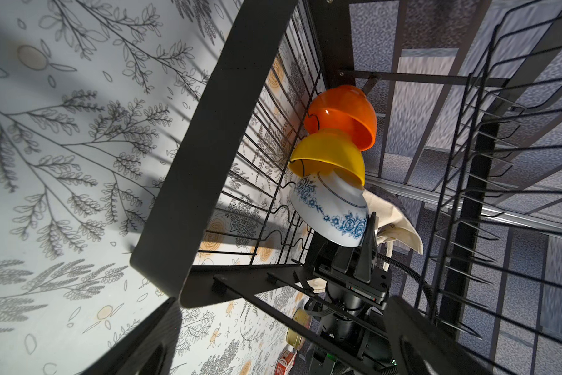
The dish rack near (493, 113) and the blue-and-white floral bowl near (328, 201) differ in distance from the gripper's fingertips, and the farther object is the dish rack.
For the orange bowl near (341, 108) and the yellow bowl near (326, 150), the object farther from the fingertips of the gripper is the orange bowl.
